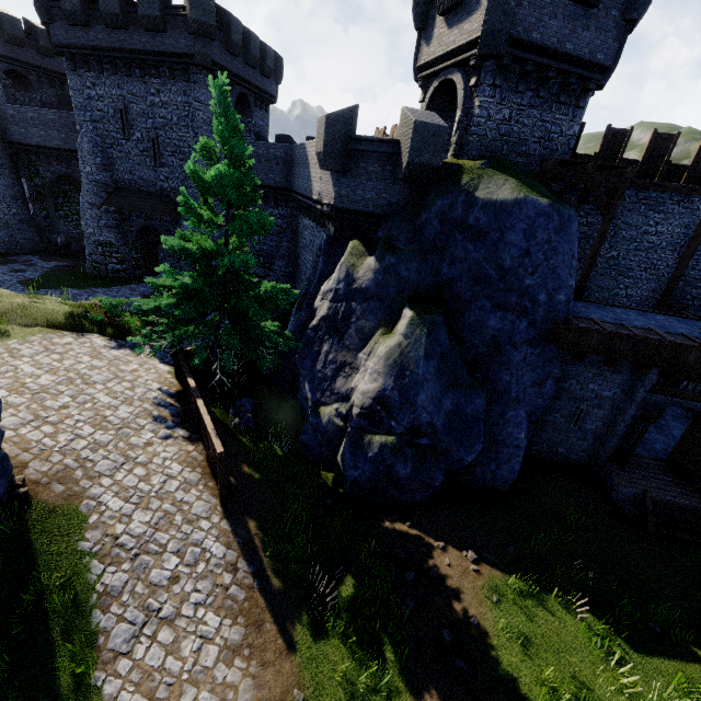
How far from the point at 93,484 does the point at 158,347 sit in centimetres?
455

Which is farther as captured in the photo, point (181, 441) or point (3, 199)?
point (3, 199)

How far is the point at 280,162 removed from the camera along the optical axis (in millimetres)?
23031

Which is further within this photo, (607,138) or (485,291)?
(607,138)

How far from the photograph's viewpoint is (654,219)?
1602 cm

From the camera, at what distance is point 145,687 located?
6.59 metres

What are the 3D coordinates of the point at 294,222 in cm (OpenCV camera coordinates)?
(-392, -886, 2433)

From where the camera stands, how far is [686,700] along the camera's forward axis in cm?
769

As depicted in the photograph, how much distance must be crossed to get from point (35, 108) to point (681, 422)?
154 feet

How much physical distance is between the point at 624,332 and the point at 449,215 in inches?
279

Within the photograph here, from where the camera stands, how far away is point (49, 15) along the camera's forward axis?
21109 millimetres

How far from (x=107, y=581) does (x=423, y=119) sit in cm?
1543

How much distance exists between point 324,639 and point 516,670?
433cm

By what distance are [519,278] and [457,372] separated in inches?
152

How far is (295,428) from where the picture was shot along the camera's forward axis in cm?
1456

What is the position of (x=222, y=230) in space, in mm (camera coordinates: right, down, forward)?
(-9011, -8469, 24750)

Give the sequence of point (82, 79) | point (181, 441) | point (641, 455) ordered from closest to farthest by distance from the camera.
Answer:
point (181, 441)
point (641, 455)
point (82, 79)

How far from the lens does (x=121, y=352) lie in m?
14.0

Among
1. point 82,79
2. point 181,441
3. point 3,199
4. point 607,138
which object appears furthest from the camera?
point 3,199

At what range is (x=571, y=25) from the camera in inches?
470

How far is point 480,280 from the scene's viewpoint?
12031 mm

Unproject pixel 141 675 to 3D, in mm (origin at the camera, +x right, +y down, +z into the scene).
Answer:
(-3993, 6214, 6707)
